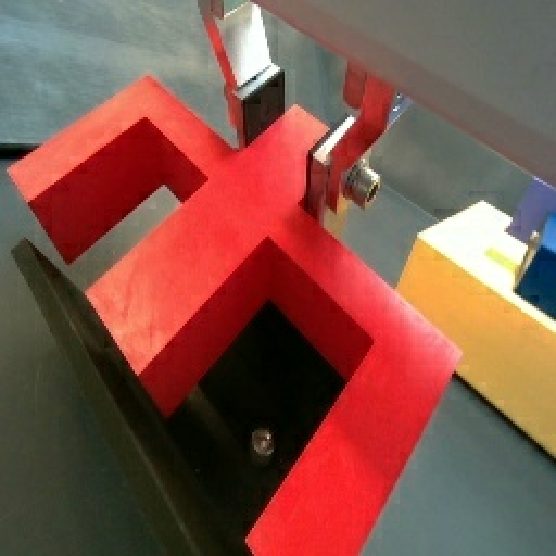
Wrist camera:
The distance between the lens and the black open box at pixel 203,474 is 0.125 meters.
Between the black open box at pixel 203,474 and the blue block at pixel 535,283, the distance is 0.210 meters.
